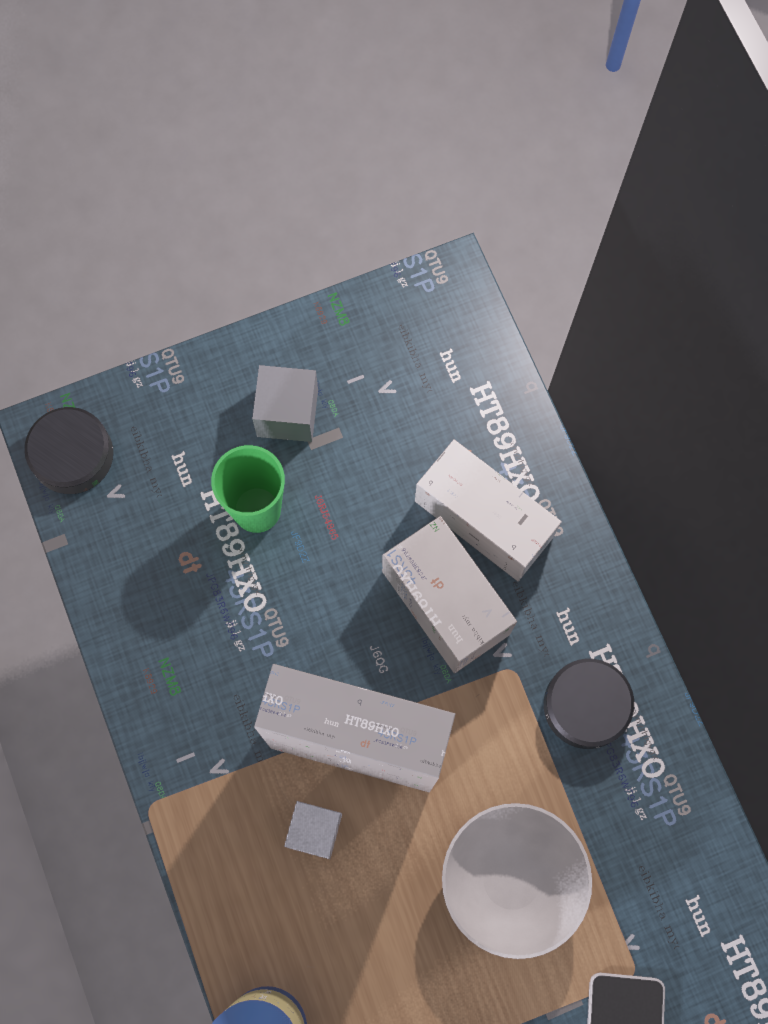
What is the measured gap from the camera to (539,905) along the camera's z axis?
4.283 ft

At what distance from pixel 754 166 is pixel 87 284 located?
1.47m

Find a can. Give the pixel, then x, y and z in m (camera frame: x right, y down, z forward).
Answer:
(69, 450), at (-0.317, -0.062, 1.388)

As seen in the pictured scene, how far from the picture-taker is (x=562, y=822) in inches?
50.40

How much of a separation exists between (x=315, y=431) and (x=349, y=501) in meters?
0.08

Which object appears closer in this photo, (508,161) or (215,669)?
(215,669)

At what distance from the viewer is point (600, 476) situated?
210.6cm

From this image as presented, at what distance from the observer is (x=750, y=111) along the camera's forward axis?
3.922ft

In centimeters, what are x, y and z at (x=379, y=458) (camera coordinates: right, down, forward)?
(-0.5, -5.5, 142.5)

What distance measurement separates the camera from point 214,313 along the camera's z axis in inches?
94.66

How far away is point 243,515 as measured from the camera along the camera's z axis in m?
1.30

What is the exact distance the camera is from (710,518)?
1.70 metres

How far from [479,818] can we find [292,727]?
0.778 feet

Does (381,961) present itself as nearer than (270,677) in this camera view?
No

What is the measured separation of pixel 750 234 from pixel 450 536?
39.9 cm

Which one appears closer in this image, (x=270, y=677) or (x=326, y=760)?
(x=270, y=677)

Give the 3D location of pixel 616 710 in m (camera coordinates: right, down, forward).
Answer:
(0.224, 0.191, 1.325)

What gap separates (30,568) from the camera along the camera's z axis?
228.5 centimetres
